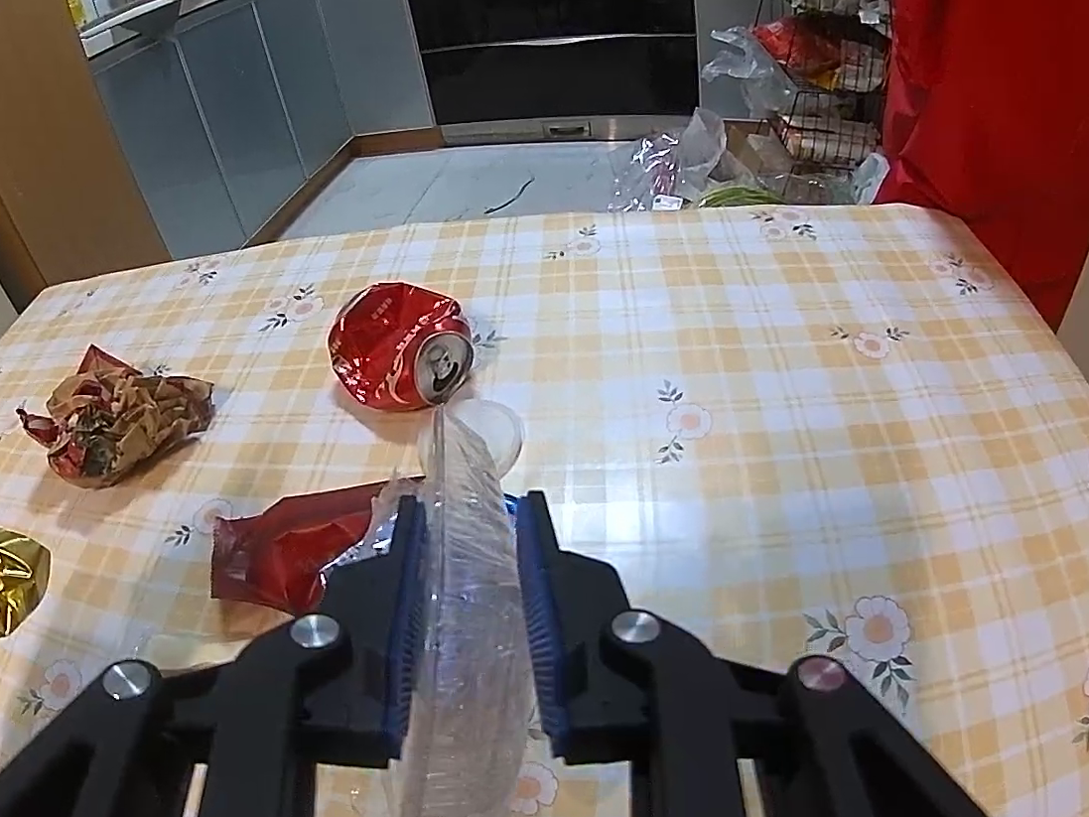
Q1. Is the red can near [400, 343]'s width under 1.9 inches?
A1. no

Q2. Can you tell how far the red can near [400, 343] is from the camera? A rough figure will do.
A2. 17 inches

